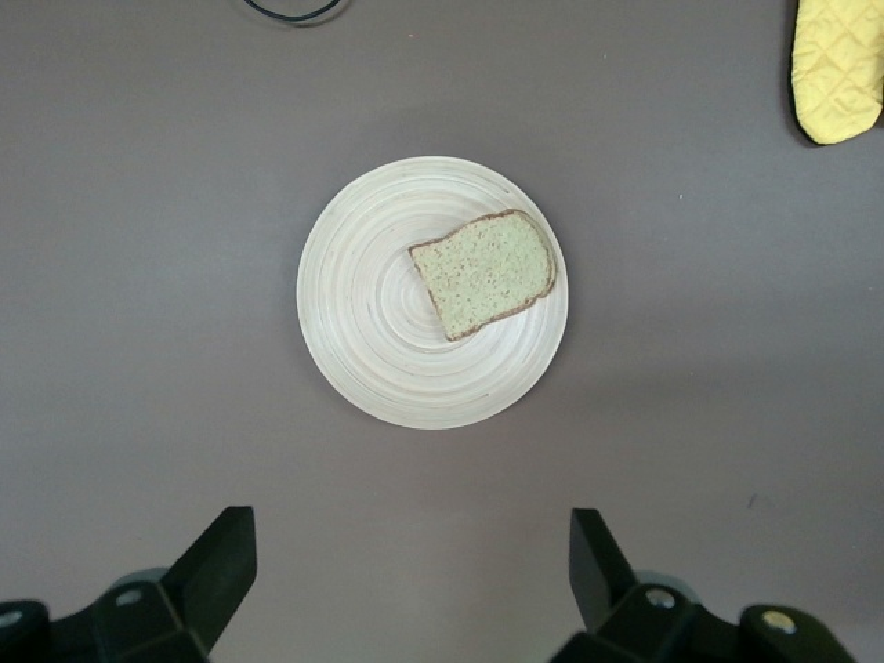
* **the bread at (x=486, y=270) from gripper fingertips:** 446 mm
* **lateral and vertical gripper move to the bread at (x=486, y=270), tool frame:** right: 54 mm / up: 98 mm
